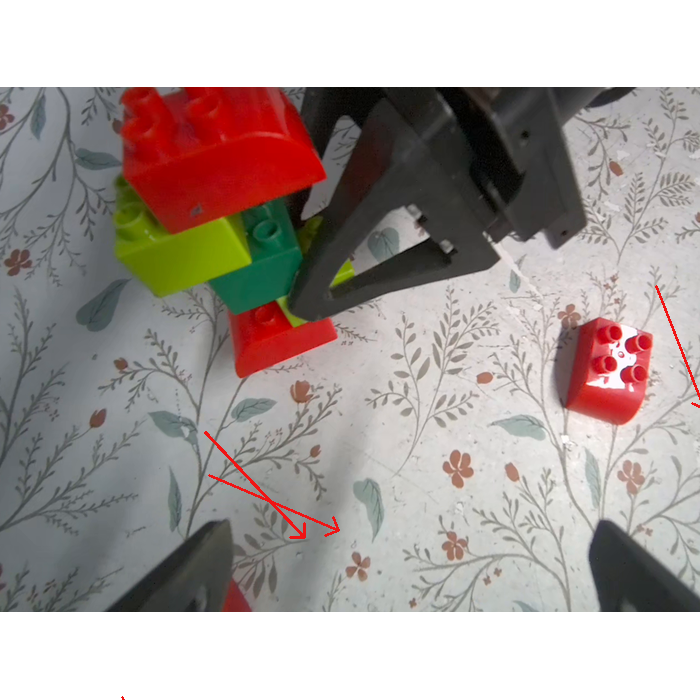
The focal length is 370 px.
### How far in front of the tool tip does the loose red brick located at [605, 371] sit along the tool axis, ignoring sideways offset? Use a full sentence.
The approach depth from the fingertips to the loose red brick located at [605, 371] is about 10.0 cm.

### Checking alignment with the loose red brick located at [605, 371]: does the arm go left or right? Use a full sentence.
To center on the loose red brick located at [605, 371], the arm must translate right.

